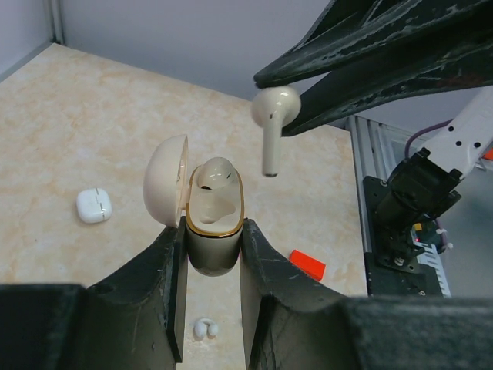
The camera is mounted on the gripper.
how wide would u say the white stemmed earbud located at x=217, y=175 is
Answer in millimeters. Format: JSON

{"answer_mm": 17}

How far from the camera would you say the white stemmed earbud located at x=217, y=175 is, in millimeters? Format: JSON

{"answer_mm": 135}

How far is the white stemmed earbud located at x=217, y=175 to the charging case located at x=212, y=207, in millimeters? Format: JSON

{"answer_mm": 15}

